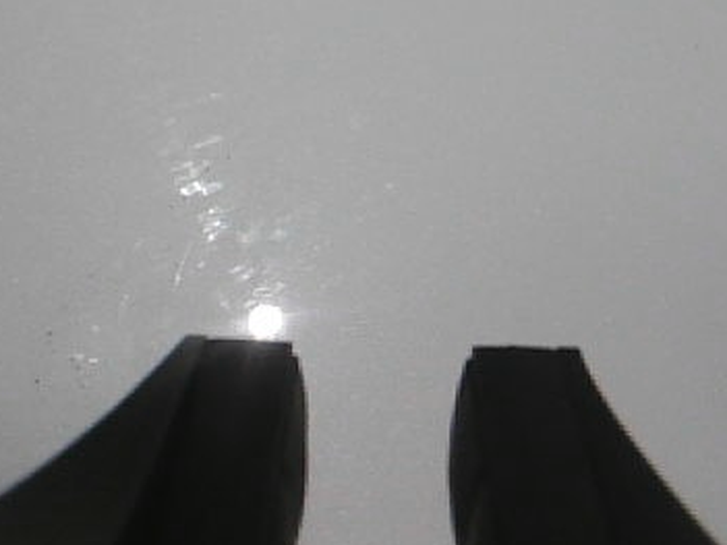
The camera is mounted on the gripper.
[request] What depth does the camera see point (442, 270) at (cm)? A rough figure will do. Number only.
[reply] 43
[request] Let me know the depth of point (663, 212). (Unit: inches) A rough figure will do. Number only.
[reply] 17
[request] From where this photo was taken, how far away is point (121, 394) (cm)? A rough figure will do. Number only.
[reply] 39
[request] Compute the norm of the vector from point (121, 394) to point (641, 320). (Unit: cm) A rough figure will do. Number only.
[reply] 21
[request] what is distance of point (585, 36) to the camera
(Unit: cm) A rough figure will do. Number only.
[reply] 50
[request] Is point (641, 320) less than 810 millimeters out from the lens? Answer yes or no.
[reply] yes
